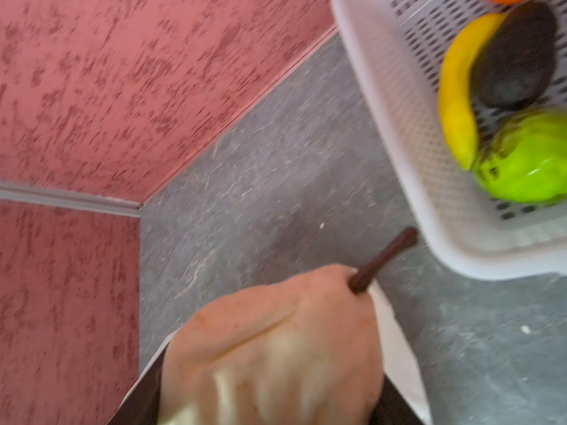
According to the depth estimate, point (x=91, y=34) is 37.4 centimeters from the camera.
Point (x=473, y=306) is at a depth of 30.0 centimeters.
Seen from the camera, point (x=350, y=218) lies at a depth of 39.5 centimeters.
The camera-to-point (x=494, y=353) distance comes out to 28.6 centimeters.
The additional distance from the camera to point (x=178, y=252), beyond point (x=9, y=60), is 31.1 centimeters.
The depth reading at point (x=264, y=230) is 49.8 centimeters.
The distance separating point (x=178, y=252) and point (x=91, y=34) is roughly 47.0 centimeters.
